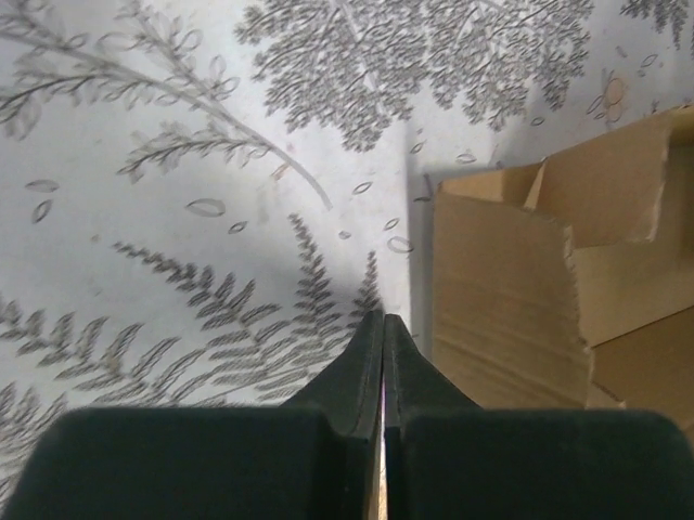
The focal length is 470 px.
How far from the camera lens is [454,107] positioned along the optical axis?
0.469 ft

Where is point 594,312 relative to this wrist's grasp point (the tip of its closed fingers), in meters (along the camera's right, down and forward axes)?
(0.097, 0.003, 0.048)

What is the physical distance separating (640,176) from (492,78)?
5.4 cm

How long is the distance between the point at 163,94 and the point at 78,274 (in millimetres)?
46

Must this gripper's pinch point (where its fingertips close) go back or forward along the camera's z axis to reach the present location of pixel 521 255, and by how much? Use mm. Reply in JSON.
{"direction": "back", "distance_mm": 28}

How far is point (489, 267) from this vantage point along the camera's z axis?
0.130 meters

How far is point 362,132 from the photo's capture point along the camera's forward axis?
13.3 centimetres

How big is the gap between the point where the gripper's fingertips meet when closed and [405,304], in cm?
1.2

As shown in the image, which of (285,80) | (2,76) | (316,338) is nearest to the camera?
(2,76)

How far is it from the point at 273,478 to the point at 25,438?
0.387 feet

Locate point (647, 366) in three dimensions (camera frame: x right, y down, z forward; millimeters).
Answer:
(135, 48, 195)

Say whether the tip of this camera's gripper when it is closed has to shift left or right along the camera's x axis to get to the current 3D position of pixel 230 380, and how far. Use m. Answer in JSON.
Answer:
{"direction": "left", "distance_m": 0.046}

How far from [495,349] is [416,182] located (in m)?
0.056

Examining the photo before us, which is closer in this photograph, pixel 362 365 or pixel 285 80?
pixel 362 365

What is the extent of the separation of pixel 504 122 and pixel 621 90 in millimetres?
60

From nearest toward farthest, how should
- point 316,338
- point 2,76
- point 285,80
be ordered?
point 2,76, point 285,80, point 316,338

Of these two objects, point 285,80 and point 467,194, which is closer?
point 285,80

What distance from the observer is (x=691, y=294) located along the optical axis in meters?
0.228

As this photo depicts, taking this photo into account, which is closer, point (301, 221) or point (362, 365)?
point (362, 365)

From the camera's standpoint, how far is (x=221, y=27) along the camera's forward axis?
112 mm

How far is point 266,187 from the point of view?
0.414ft

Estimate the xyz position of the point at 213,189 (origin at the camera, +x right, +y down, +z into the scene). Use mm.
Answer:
(-33, -18, 121)

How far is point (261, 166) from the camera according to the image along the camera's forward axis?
0.408 ft

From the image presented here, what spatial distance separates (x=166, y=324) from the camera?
12.6 cm

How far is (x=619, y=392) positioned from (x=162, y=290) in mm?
177

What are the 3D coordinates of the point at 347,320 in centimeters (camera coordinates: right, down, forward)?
(0.1, 1.9, 14.8)

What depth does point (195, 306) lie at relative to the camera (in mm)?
127
